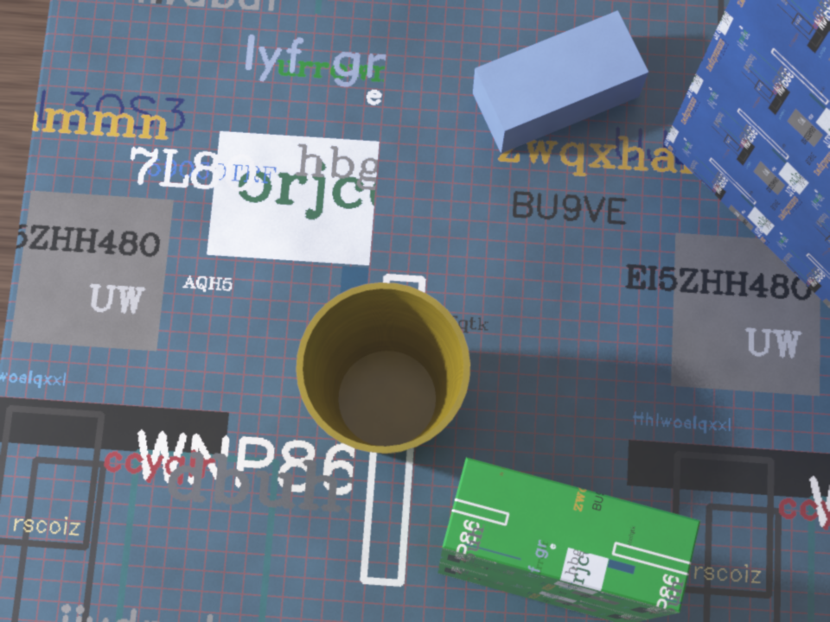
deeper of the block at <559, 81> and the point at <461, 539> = The block at <559, 81>
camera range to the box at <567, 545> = 0.582 m
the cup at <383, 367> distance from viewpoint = 0.763 m
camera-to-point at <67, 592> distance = 0.741 m
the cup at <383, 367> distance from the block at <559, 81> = 0.174 m
